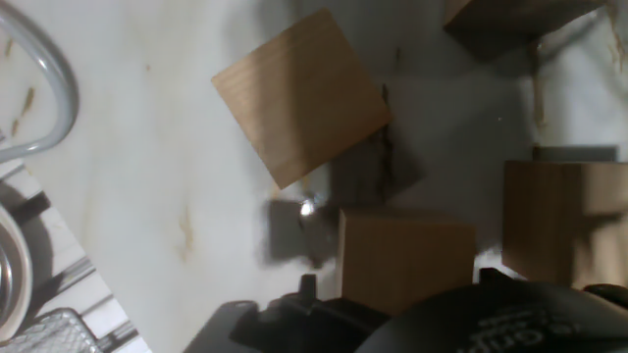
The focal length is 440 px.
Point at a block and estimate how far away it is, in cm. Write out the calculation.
Location: (299, 93)
Opposite edges: (246, 134), (359, 62)
Size in pixels = sqrt((359 - 246)^2 + (134 - 62)^2) = 134 px
Physical size ≈ 5.9 cm
Distance = focal length * physical size / size in pixels = 440 * 5.9 / 134 = 19.4 cm
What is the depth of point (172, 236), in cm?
25.7
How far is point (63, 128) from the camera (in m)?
0.25
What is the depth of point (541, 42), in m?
0.25
